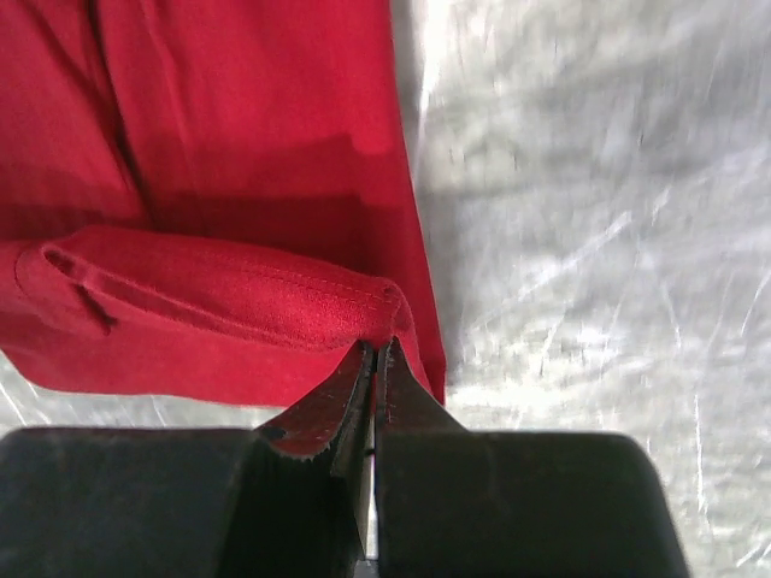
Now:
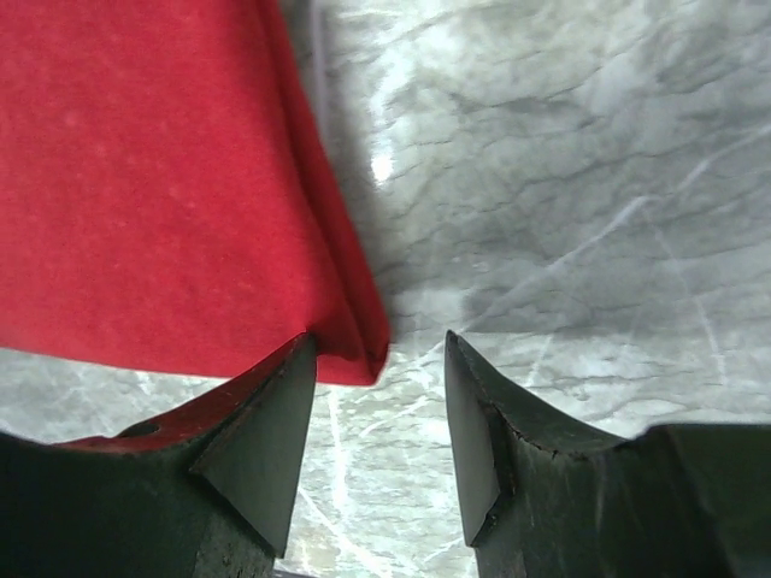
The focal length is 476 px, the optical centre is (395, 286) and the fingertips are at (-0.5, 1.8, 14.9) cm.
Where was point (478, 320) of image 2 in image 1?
[512, 304]
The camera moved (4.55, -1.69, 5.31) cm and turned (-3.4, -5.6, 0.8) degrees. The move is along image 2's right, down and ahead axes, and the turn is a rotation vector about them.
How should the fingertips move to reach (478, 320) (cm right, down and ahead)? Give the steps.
Same point in image 1: (512, 304)
Lens distortion: small
Corrected for the turn = (512, 304) rotated by (3.4, 5.6, -0.8) degrees = (563, 274)
Disparity in x = 563 − 478 = 85 px
Pixels from centre = 563 − 395 = 168 px
Depth = (focal length × move right − pixels from centre × move ahead) / disparity = (476 × 4.55 − 168 × 5.31) / 85 = (2165.8 − 892.08) / 85 = 1273.72 / 85 = 15.0 cm
Right of the camera = (x − centre x) × depth / focal length = (478 − 395) × 15.0 / 476 = 2.6 cm
Down from the camera = (y − centre y) × depth / focal length = (320 − 286) × 15.0 / 476 = 1.1 cm
From the fingertips = (right, down, depth) − fingertips = (2.6, 1.1, 15.0) − (-0.5, 1.8, 14.9) = (3.1, -0.7, 0.1) cm
If I closed now, would that point be between the fingertips? maybe
